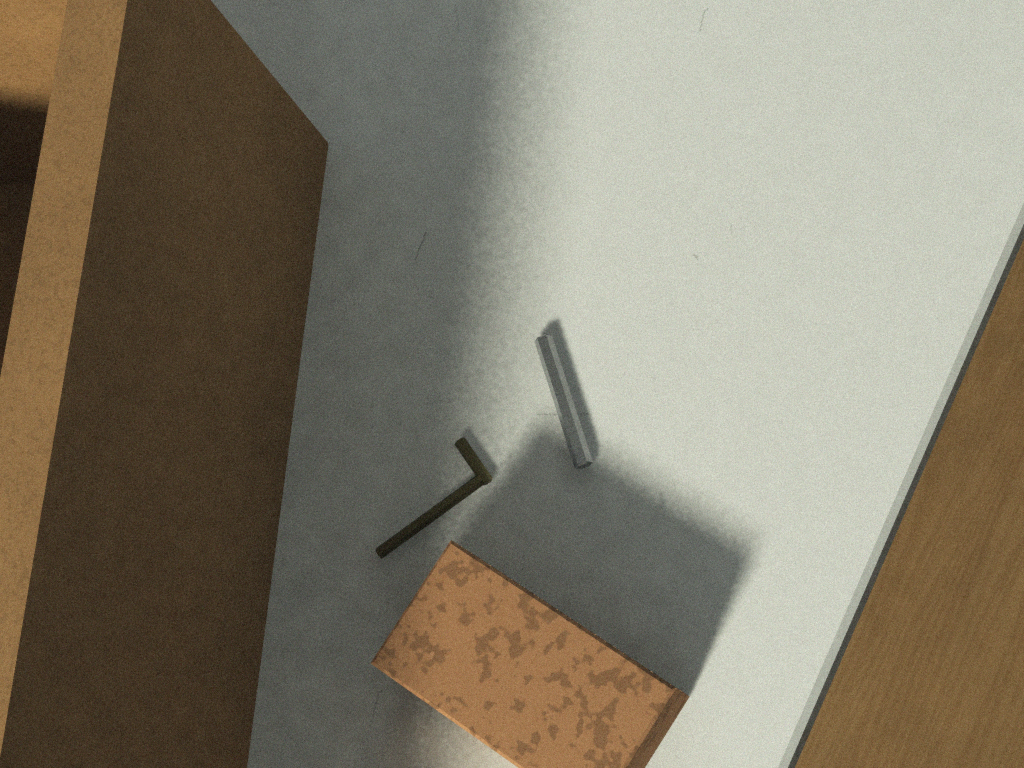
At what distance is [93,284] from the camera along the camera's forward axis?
319mm

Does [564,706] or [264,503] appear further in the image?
[264,503]

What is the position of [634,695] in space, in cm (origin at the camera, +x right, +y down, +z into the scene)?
(2.8, 7.1, 35.9)

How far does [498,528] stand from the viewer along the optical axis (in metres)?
0.41

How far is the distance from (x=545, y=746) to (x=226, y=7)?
24.0cm

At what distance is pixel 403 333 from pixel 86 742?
147mm

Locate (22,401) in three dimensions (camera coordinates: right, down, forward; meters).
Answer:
(-0.096, 0.003, 0.310)

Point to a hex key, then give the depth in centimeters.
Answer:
[443,504], 40.8 centimeters

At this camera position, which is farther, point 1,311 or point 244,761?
point 1,311

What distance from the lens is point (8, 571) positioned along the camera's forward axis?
0.30 metres

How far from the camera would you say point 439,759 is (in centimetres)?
39.4

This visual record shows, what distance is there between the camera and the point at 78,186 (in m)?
0.32

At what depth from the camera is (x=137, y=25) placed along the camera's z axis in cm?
33.4

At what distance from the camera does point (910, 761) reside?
1181mm

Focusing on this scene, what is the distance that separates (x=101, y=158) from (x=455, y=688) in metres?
0.14

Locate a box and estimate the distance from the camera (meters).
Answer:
(524, 672), 0.366 meters

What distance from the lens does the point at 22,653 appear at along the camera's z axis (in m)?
0.30

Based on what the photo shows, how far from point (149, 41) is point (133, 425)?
0.08m

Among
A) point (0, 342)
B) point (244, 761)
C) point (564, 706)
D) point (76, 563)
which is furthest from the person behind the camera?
point (0, 342)
